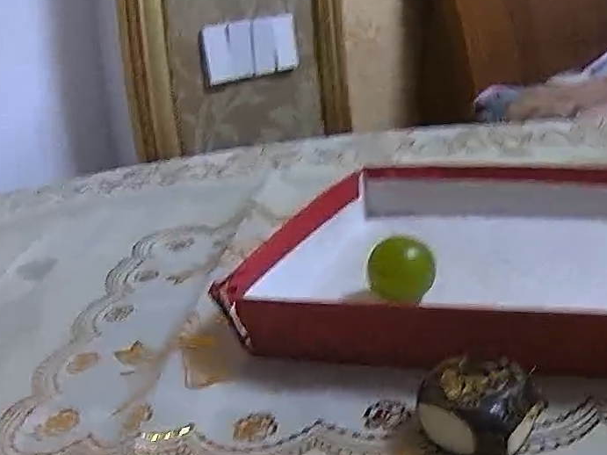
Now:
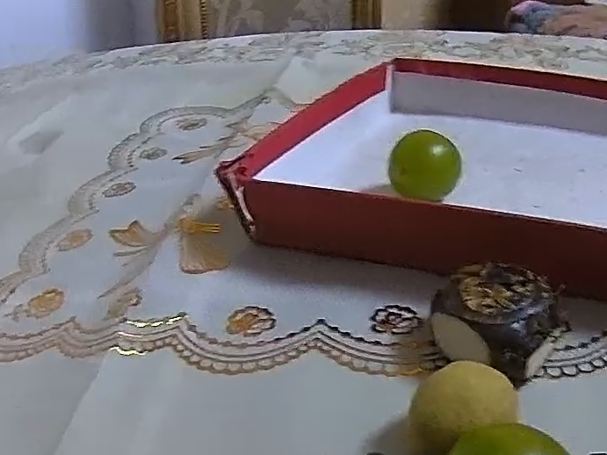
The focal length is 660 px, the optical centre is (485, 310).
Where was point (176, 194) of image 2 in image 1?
[173, 314]
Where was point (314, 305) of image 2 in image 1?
[311, 407]
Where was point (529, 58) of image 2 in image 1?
[494, 150]
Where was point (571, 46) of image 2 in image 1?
[534, 132]
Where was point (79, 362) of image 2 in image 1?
out of view
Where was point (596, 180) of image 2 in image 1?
[563, 263]
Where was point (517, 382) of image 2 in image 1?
out of view
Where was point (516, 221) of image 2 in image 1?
[487, 314]
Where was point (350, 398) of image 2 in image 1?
out of view
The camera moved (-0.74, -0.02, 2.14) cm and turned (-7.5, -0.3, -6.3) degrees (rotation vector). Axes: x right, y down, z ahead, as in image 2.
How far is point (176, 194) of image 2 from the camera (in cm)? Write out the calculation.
Match in image 1: (173, 314)
Lens distortion: too large to triangulate
Depth ≈ 30.6 cm
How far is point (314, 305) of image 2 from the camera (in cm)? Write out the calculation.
Match in image 1: (311, 407)
Lens distortion: too large to triangulate
Depth ≈ 23.6 cm
